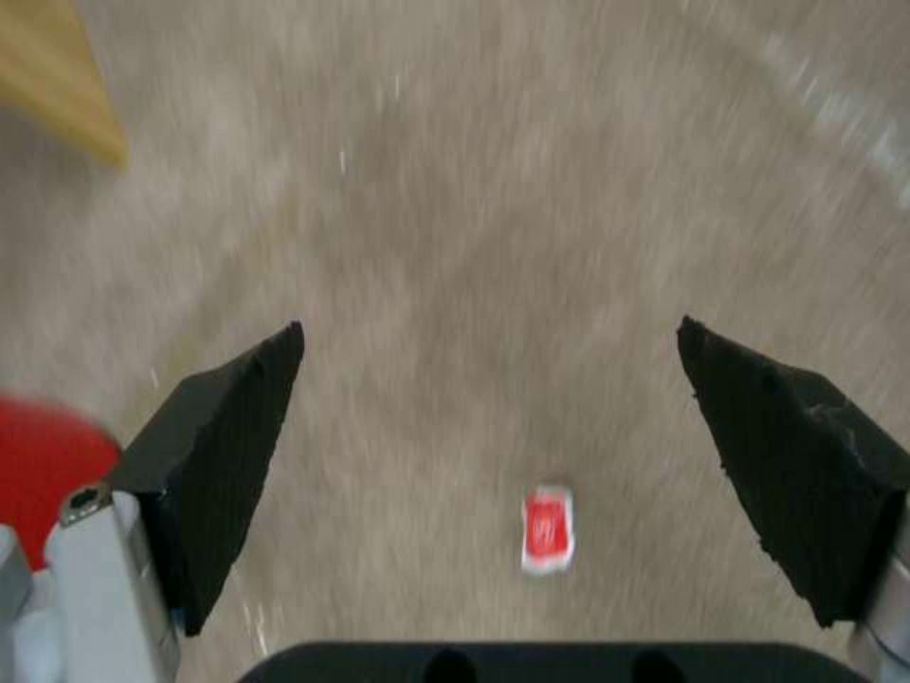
grip width for the wrapper - 0.04 m
camera depth of the wrapper - 0.37 m
